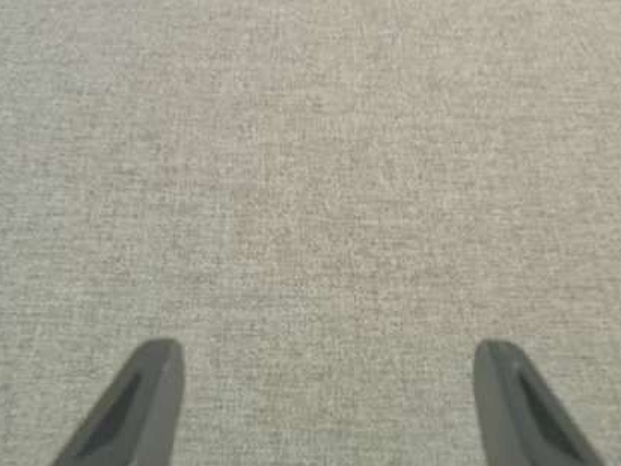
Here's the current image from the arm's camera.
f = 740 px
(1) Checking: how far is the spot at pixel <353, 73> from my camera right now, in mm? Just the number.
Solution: 242
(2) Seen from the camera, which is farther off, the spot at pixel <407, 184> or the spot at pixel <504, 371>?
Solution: spot at pixel <407, 184>
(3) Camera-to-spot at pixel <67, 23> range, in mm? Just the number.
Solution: 263
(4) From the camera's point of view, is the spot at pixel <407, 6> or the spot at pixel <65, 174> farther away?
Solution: spot at pixel <407, 6>
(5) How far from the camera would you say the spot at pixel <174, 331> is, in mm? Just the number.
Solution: 169
